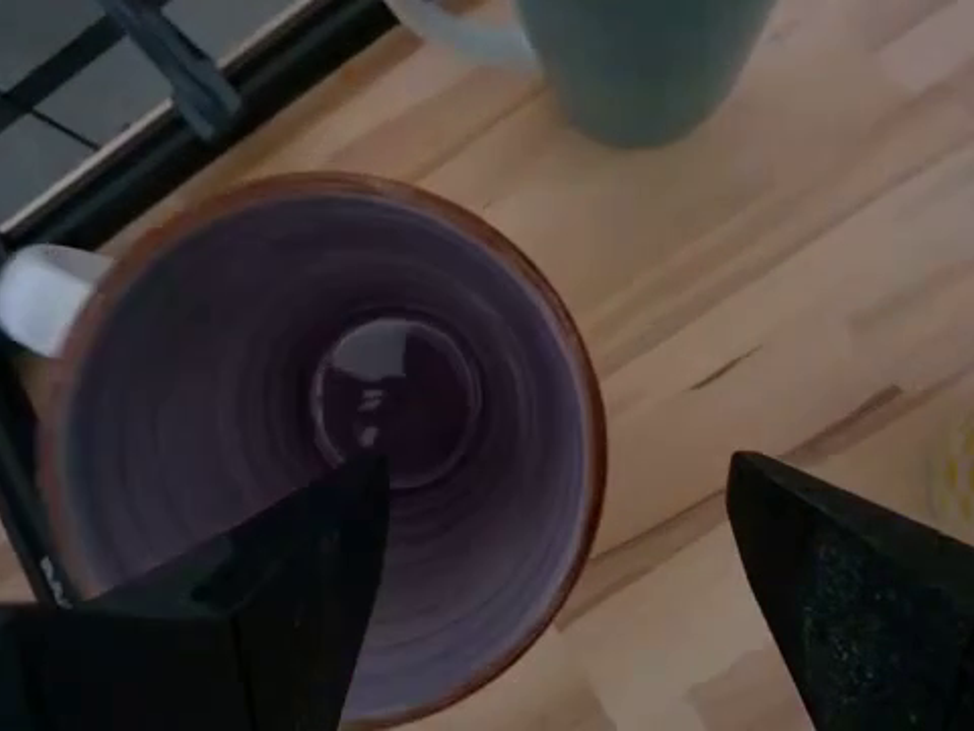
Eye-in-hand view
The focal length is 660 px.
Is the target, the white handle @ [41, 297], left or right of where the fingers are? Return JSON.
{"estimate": "left"}
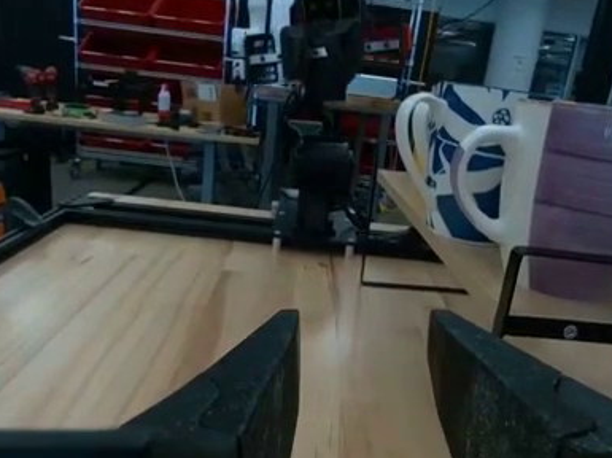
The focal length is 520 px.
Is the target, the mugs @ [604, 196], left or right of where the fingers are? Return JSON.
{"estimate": "right"}
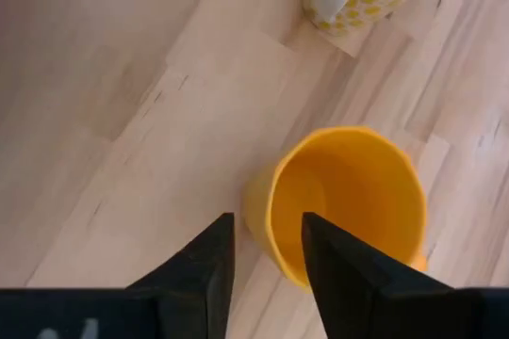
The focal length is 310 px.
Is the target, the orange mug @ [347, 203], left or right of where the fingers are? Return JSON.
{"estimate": "right"}
